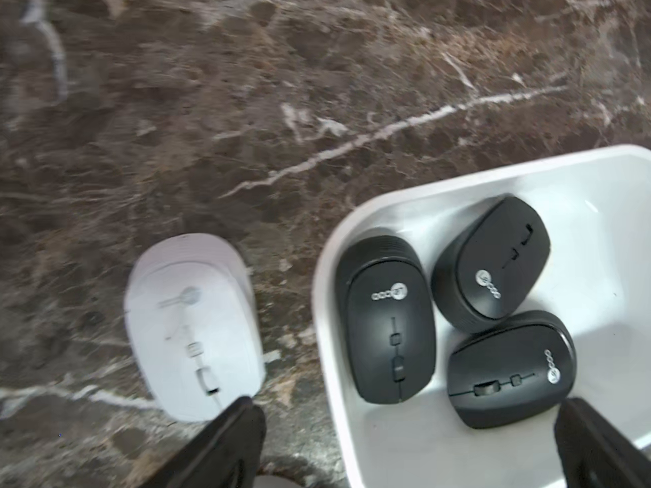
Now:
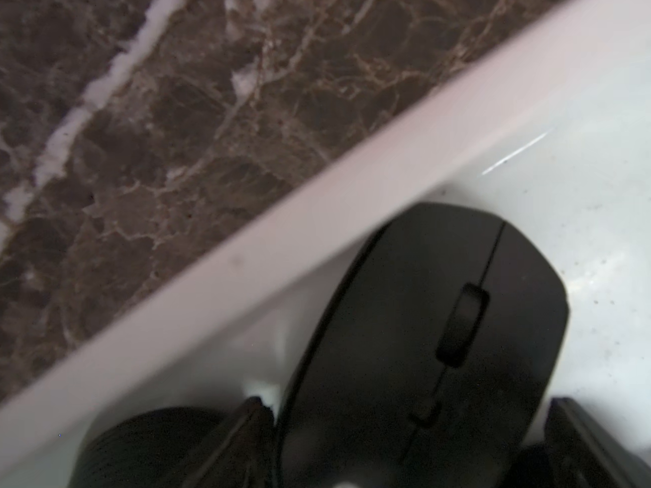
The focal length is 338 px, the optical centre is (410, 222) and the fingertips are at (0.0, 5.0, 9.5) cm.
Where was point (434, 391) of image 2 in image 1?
[512, 248]
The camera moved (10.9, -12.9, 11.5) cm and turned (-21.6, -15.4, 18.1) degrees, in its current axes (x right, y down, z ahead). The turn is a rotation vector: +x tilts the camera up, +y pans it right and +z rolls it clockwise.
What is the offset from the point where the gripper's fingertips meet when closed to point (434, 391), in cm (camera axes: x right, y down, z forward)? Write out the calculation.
In image 1: (512, 248)
Lens distortion: small
Without the rotation = (512, 248) rotated by (21.6, 15.4, -18.1) degrees = (615, 56)
Parallax in y = 56 - 391 = -335 px
Pixels from centre = 56 - 222 = -166 px
Depth = (focal length * move down - pixels from centre * move ahead) / parallax = (338 * (-12.9) - (-166) * 11.5) / (-335) = (-4360.2 - (-1909)) / (-335) = -2451.2 / (-335) = 7.3 cm
Right of the camera ~ 0.5 cm
Down from the camera ~ 3.4 cm
From the fingertips = (right, down, depth) - fingertips = (0.5, 3.4, 7.3) - (0.0, 5.0, 9.5) = (0.5, -1.6, -2.2) cm
Would closing now pinch that exact spot? no
